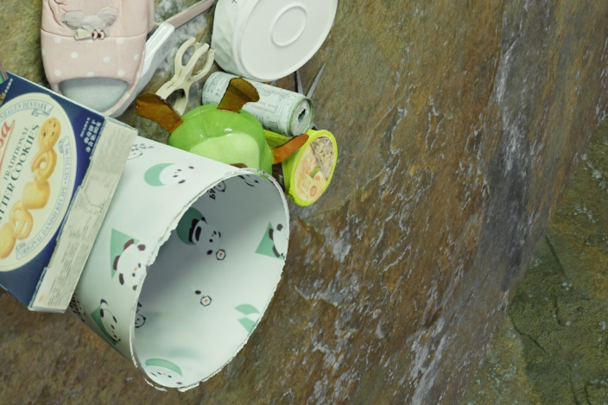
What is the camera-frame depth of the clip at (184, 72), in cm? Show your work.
Edges: (209, 45), (172, 106)
Physical span parallel to the image plane ≈ 9.0 cm
Apparent span = √((209 - 172)² + (106 - 45)²) = 71 px
Focal length ≈ 790 px
Depth = focal length · physical span / apparent span = 790 · 9.0 / 71 = 100.1 cm
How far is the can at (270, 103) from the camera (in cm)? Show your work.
Edges: (202, 89), (311, 120)
Physical span parallel to the image plane ≈ 14.9 cm
Apparent span = √((311 - 202)² + (120 - 89)²) = 113 px
Depth = focal length · physical span / apparent span = 790 · 14.9 / 113 = 104.2 cm
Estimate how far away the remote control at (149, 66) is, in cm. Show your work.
Edges: (171, 24), (112, 116)
Physical span parallel to the image plane ≈ 12.7 cm
Apparent span = √((171 - 112)² + (116 - 24)²) = 109 px
Depth = focal length · physical span / apparent span = 790 · 12.7 / 109 = 92.0 cm
